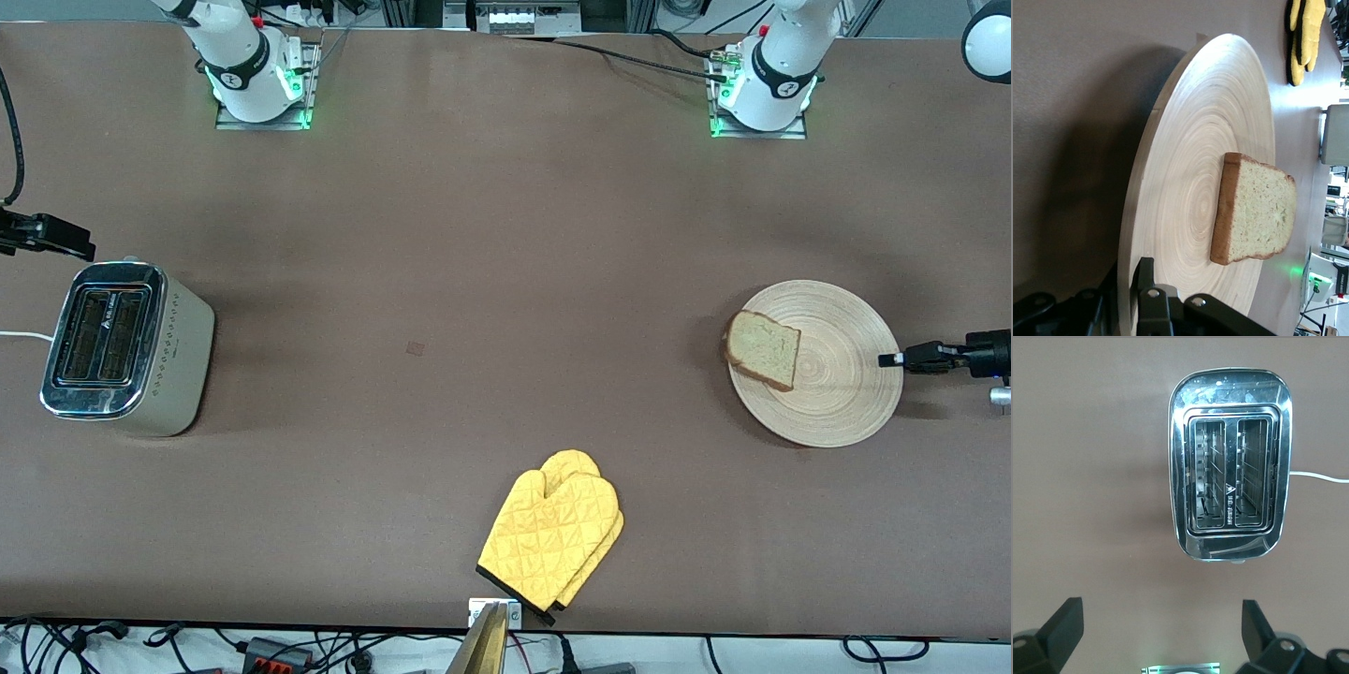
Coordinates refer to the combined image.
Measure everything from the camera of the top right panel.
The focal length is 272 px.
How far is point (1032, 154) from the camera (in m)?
0.129
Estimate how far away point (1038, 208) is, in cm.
13.5
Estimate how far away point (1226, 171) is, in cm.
27.9
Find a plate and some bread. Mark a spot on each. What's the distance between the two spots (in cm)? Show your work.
Plate: at (1203, 161), depth ~ 24.9 cm
Bread: at (1259, 211), depth ~ 30.4 cm
Gap in the image plane ~ 9.2 cm
Depth gap = 30.4 - 24.9 = 5.5 cm
Straight-line distance = sqrt(gap in the image plane**2 + depth gap**2) = sqrt(9.2**2 + 5.5**2) = 10.7 cm
